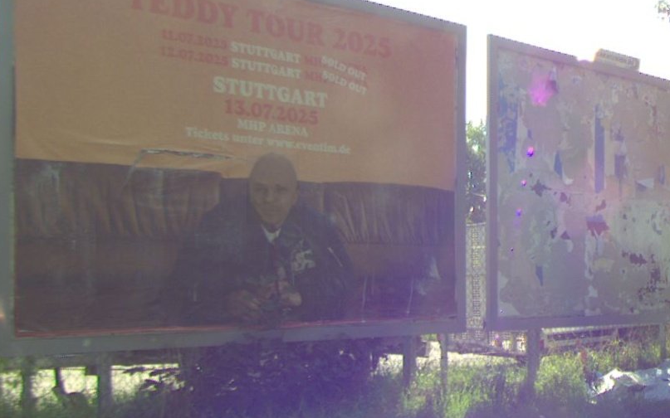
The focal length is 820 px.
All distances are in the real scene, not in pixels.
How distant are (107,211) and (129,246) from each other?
0.27 m

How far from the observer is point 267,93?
22.0 ft

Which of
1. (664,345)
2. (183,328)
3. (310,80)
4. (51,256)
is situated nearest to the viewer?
(51,256)

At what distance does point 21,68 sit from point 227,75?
4.49 feet

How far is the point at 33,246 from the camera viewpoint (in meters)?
5.84

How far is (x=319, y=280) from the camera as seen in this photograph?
6.77 metres

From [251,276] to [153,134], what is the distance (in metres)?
1.21

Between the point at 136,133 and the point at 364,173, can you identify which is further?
the point at 364,173

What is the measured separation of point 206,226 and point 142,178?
0.55m

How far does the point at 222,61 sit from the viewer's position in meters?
6.57

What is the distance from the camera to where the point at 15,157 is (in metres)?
5.82

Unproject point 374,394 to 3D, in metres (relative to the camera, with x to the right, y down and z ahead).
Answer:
(0.32, 1.49, 6.87)

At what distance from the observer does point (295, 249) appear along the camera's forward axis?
263 inches

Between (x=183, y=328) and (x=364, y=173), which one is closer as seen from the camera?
(x=183, y=328)

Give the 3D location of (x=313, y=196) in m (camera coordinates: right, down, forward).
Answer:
(-0.16, -0.10, 6.87)

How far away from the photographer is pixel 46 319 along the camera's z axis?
5851 mm

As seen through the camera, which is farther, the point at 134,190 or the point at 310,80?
the point at 310,80

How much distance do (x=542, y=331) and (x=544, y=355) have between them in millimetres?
315

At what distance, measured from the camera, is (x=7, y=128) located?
582 cm

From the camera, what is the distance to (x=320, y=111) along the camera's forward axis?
693 centimetres

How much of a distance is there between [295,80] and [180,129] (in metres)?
1.02

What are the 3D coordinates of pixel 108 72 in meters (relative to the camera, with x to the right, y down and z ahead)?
(-1.51, -0.88, 6.17)

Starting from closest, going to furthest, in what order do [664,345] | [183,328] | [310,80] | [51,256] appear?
[51,256], [183,328], [310,80], [664,345]
